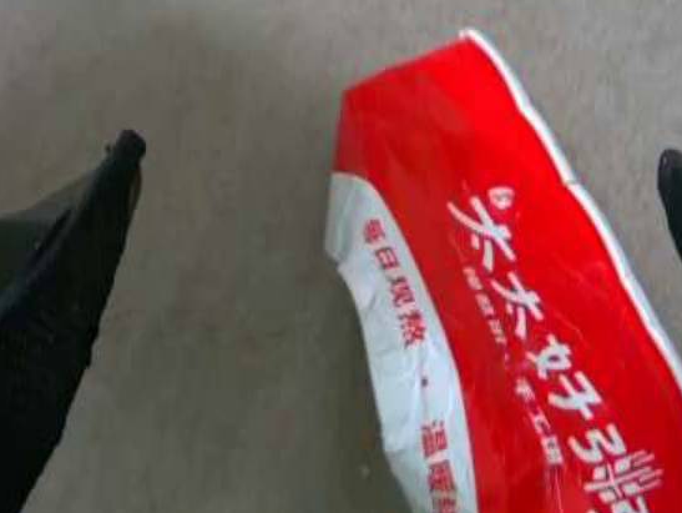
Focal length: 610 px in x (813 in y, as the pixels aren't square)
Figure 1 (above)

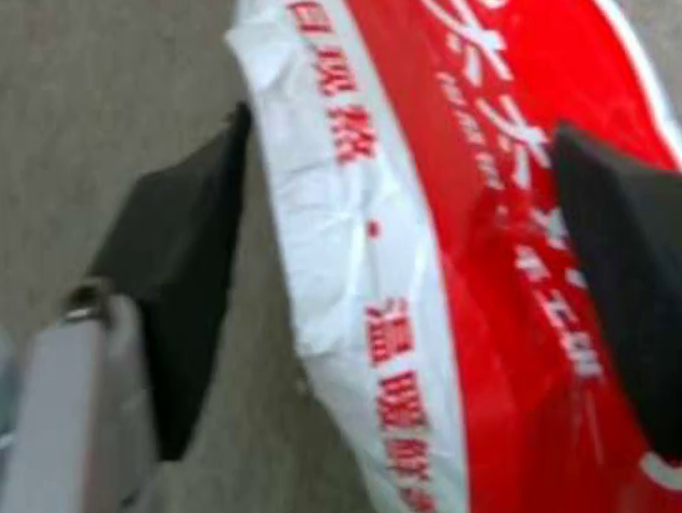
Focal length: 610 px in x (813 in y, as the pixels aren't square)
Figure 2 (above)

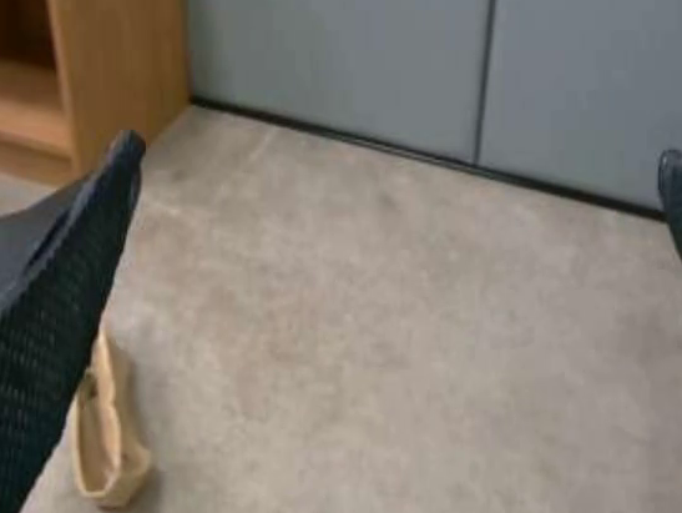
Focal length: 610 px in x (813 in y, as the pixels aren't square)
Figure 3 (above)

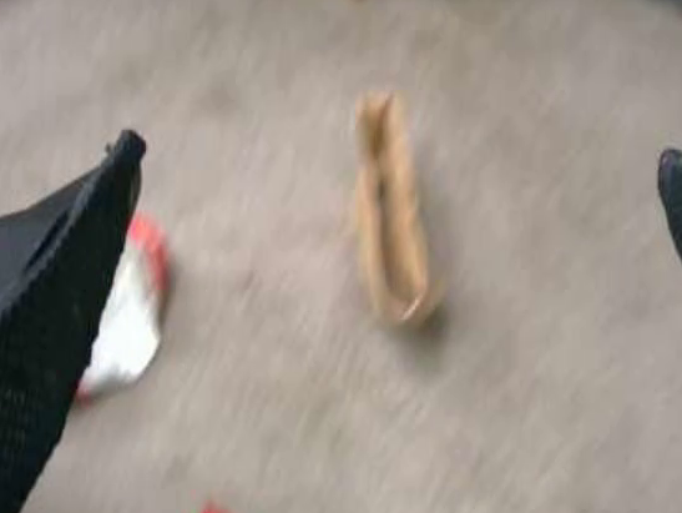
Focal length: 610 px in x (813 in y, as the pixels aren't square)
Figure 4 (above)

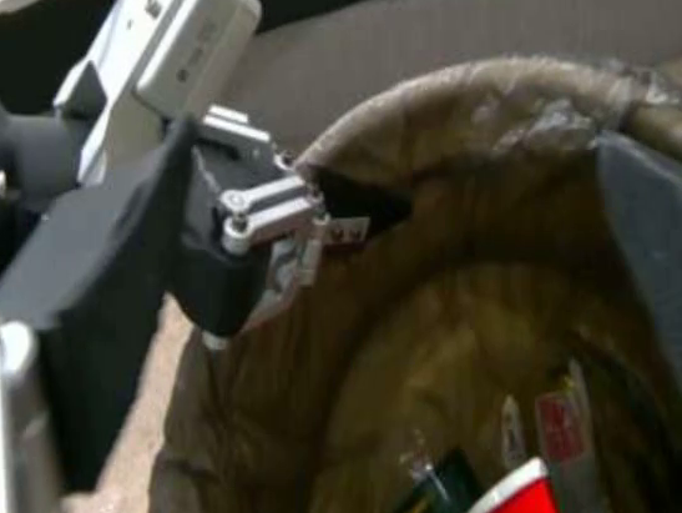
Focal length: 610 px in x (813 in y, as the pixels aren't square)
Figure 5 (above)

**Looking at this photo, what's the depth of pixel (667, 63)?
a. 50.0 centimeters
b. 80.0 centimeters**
b.

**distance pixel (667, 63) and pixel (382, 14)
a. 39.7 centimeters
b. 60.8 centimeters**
a.

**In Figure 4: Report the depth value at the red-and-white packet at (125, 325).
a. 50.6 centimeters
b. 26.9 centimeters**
a.

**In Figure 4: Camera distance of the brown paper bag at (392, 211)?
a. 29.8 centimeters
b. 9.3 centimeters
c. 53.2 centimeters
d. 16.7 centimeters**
c.

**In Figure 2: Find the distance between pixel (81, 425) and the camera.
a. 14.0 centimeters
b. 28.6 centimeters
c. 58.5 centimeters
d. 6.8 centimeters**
d.

